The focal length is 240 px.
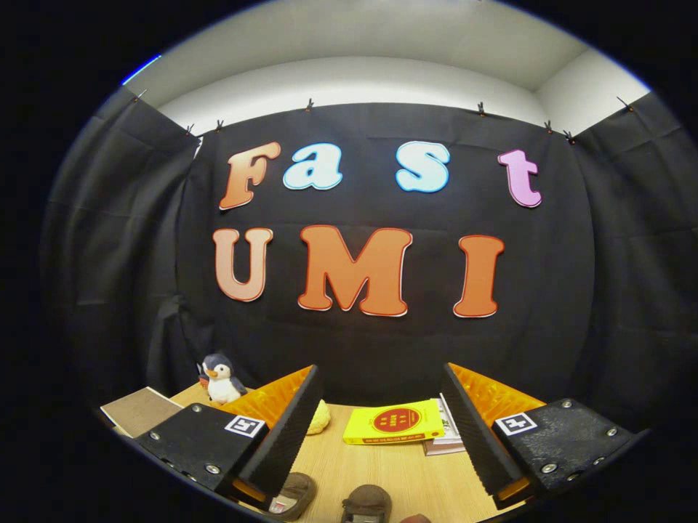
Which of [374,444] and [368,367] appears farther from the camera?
[368,367]

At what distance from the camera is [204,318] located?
99.9 centimetres

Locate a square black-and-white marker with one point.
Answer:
(245, 426)

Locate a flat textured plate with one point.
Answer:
[199, 439]

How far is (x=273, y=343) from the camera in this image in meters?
0.88

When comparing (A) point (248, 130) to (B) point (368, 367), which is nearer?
(B) point (368, 367)

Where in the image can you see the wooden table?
(384, 465)

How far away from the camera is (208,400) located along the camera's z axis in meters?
0.61

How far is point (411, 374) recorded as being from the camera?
0.76m

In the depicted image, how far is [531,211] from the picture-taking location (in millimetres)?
730

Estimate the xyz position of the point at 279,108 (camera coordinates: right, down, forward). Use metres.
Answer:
(-0.435, -0.986, 1.044)

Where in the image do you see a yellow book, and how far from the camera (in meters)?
(393, 423), 0.507 meters

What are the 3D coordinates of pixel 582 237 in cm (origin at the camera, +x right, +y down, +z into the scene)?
(101.0, -14.0, 66.6)

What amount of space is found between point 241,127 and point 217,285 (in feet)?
3.17

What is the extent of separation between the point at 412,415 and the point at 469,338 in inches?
15.13

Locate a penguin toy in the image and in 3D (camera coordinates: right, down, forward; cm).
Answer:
(221, 379), at (-43.9, 42.8, 61.2)

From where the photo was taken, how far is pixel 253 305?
35.81 inches

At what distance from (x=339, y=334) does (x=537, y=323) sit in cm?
78.2

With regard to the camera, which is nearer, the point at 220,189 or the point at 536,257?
the point at 536,257

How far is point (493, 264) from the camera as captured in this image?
74.8 cm

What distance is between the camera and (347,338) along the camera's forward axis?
81.9cm

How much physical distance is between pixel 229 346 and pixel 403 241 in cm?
92.8
